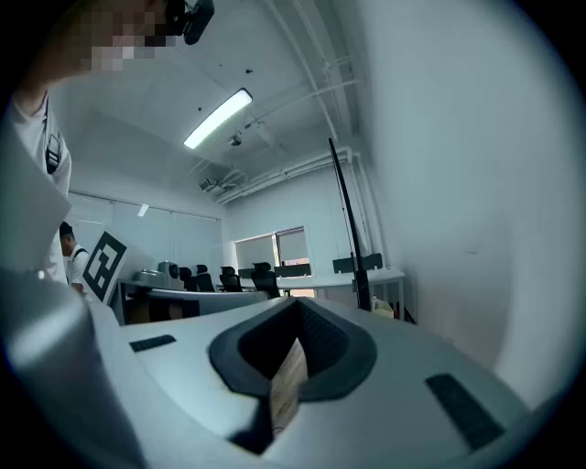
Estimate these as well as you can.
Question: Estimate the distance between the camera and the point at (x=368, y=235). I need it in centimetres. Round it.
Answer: 228

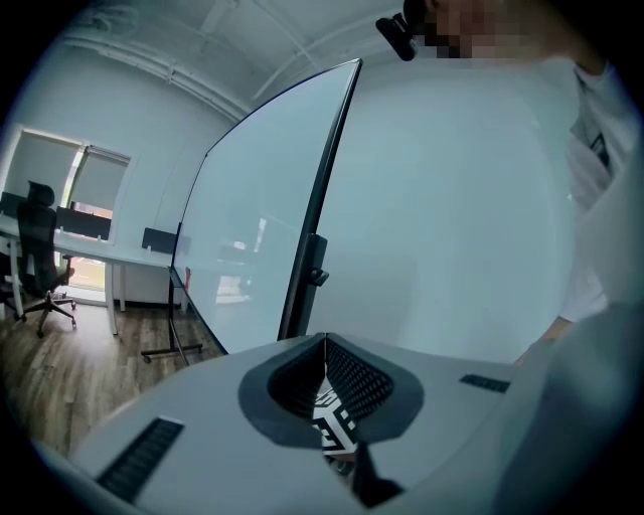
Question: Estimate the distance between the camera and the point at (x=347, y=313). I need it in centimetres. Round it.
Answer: 86

